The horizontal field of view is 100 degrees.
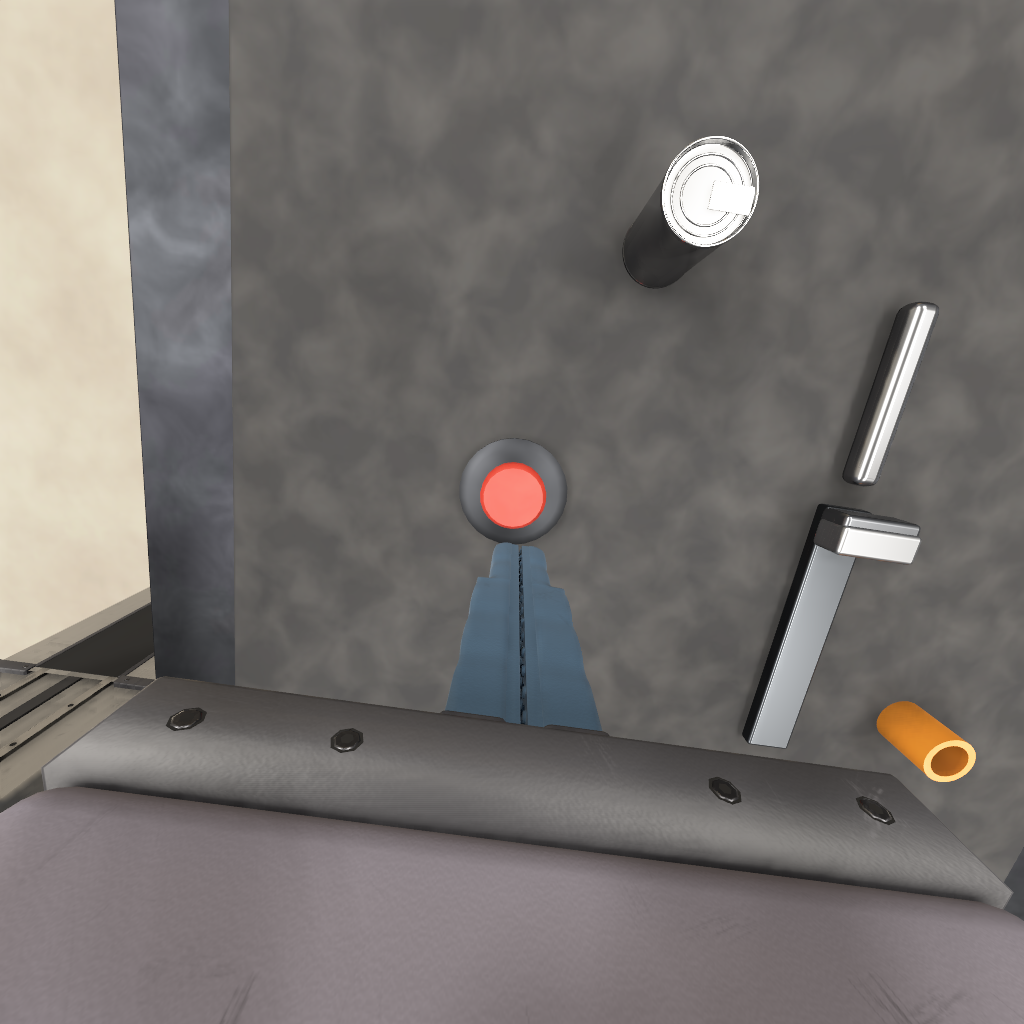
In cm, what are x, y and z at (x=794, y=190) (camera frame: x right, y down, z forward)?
(20.6, -23.5, 31.3)

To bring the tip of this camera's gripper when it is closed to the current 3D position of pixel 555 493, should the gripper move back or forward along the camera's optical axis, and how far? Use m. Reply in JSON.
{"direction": "forward", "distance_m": 0.153}

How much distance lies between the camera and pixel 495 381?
34.7cm

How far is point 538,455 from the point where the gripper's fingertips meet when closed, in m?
0.16

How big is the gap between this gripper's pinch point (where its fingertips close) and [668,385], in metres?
0.23

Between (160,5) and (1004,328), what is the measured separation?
0.66 metres

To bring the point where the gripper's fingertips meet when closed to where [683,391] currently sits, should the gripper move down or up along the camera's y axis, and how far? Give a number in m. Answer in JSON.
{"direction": "up", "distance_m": 0.125}

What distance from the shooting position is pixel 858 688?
414mm

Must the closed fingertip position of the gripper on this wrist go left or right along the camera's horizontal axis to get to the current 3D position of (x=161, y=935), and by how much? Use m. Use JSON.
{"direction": "left", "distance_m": 0.034}

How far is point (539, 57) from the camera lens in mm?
295

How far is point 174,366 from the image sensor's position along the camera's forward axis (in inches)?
13.75

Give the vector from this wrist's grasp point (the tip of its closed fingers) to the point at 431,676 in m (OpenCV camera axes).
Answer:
(-0.080, 0.132, 0.207)

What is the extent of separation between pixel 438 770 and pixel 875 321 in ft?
1.45

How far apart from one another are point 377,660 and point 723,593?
32.9 cm

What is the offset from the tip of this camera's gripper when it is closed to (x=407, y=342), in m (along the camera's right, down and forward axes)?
(-0.085, -0.161, 0.133)

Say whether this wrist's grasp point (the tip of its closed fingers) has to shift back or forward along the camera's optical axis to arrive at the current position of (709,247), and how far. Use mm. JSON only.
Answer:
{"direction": "forward", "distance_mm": 37}

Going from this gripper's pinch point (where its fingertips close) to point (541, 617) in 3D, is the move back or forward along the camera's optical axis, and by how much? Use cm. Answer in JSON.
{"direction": "back", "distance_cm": 7.2}

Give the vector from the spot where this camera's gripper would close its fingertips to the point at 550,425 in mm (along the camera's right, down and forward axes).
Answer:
(30, -99, 148)

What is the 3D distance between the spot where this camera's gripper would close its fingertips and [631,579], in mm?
213

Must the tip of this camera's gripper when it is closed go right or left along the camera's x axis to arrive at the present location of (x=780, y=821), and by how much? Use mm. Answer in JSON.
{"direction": "right", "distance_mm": 37}
